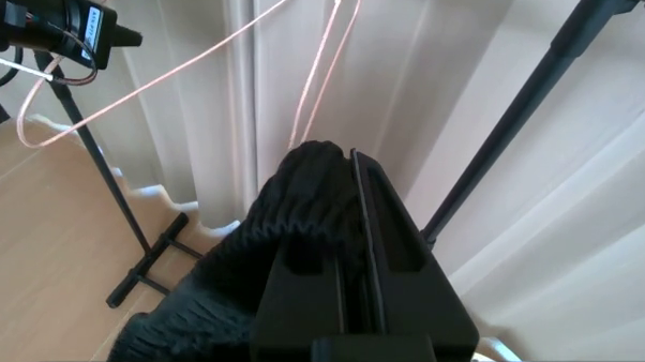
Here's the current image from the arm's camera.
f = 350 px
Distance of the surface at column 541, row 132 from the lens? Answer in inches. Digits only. 23.5
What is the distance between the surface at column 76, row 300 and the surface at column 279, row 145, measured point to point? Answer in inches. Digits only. 36.5
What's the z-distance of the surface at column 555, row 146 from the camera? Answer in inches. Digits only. 23.6
